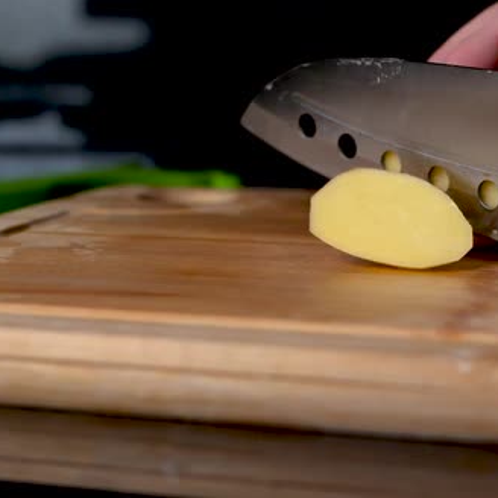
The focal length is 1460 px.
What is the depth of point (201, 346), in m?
0.41
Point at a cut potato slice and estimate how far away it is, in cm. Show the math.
Pixel: (390, 219)
Opposite edges: (312, 202), (472, 239)
Size in pixels = sqrt((472 - 312)**2 + (239 - 202)**2) = 164 px
Actual size ~ 5.4 cm
Distance from the camera = focal length * actual size / size in pixels = 1460 * 5.4 / 164 = 48.1 cm
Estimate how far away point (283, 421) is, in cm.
40.7
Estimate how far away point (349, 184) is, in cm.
48.0
